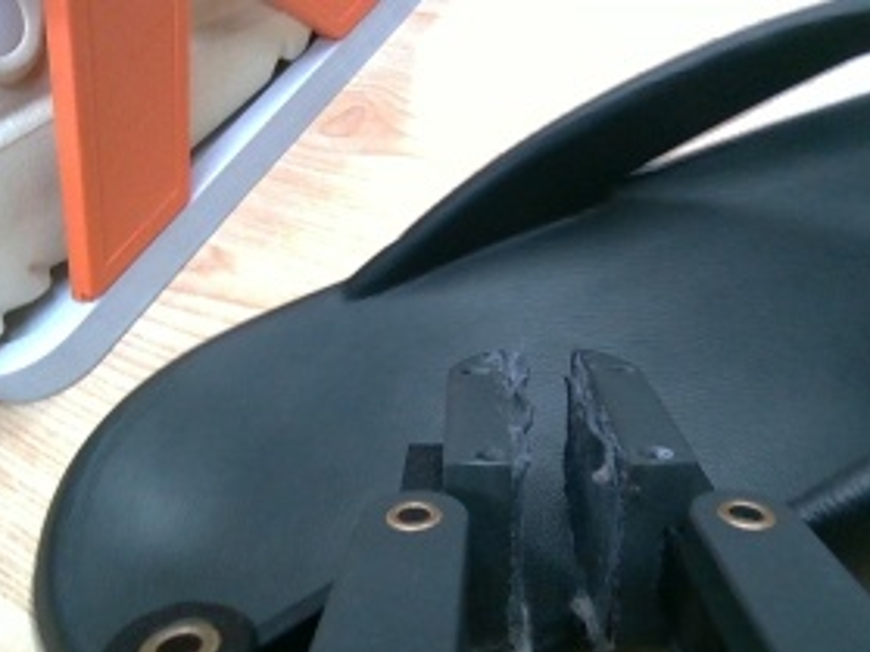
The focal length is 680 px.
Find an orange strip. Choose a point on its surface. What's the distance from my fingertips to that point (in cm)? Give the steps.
Where the fingertips would meet: pixel (538, 413), depth: about 11.2 cm
Orange strip: pixel (116, 38), depth: about 14.6 cm
Ahead = object depth - fingertip depth = 14.6 - 11.2 = 3.4 cm
Right of the fingertips: about -8.9 cm
Down from the fingertips: about -7.9 cm
Straight-line distance = sqrt(ahead^2 + right^2 + down^2) = sqrt(3.4^2 + (-8.9)^2 + (-7.9)^2) = 12.4 cm
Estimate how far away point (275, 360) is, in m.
0.16
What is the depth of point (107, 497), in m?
0.14
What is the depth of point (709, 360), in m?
0.13
